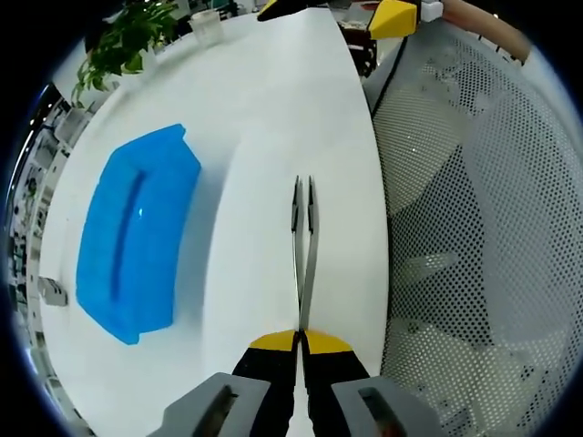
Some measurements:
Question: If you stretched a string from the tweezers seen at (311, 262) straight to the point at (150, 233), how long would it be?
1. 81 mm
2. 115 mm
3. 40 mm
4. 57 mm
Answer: 2.

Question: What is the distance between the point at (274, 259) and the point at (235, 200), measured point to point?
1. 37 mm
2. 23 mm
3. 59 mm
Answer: 3.

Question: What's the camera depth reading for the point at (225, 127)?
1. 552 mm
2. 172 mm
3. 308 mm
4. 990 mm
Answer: 2.

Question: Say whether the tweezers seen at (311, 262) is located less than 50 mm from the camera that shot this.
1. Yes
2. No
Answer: 2.

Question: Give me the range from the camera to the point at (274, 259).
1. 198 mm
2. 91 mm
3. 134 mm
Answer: 3.

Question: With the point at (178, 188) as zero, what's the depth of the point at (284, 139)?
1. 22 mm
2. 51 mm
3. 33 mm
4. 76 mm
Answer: 3.

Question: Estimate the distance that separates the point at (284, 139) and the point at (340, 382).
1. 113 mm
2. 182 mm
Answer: 2.

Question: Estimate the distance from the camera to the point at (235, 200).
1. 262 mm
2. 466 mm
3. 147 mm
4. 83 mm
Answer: 3.

